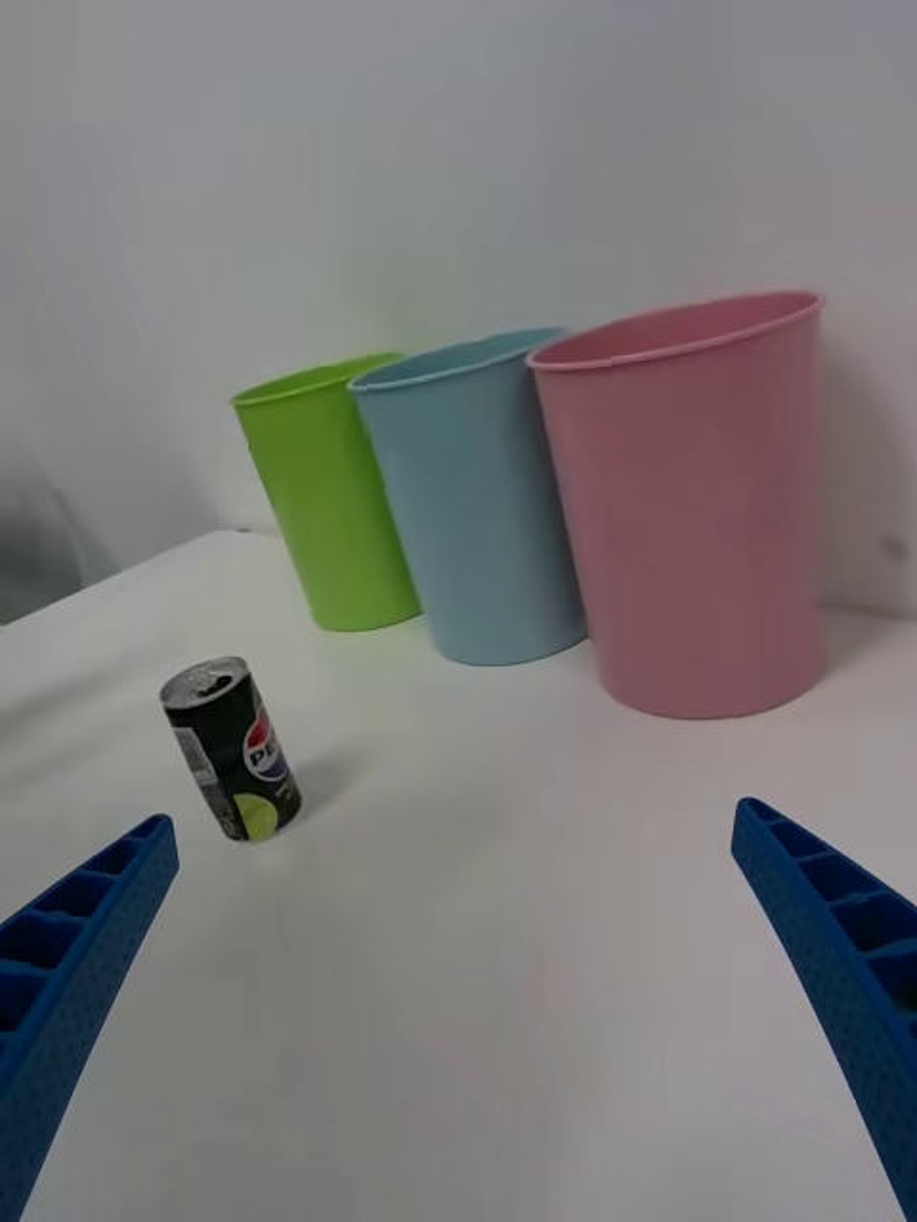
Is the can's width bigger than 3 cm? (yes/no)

yes

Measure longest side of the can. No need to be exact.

11 cm

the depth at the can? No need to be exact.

43 cm

